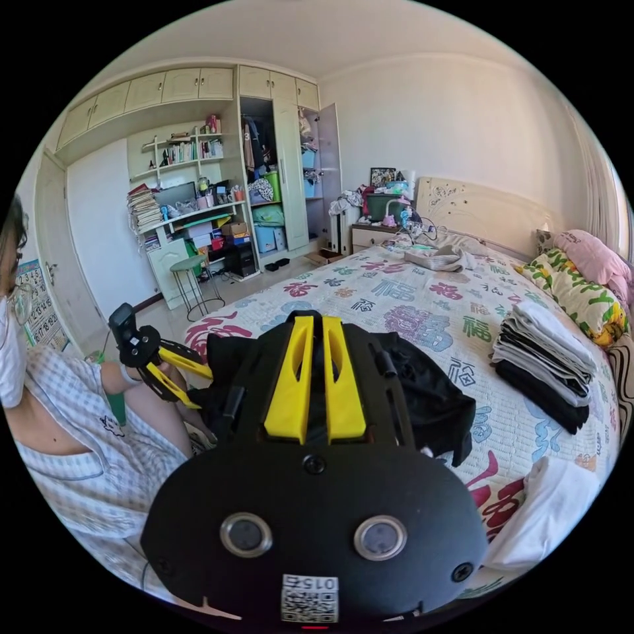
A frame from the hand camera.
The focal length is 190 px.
camera to point (x=379, y=265) distance pls
Use a full sentence. The distance between the lens and point (x=379, y=265) is 84.2 centimetres.
I'm trying to figure out how much farther back point (x=343, y=193) is than point (x=254, y=391). Any idea? Use a full sentence. Depth-wise, point (x=343, y=193) exceeds point (x=254, y=391) by 171.8 centimetres.
Which one is closer to the lens, point (x=400, y=303) or point (x=392, y=451), in this image? Use a full sentence. Of the two, point (x=400, y=303) and point (x=392, y=451), the one nearest the camera is point (x=392, y=451).
Distance of point (x=257, y=306) from camera < 76 centimetres? Yes
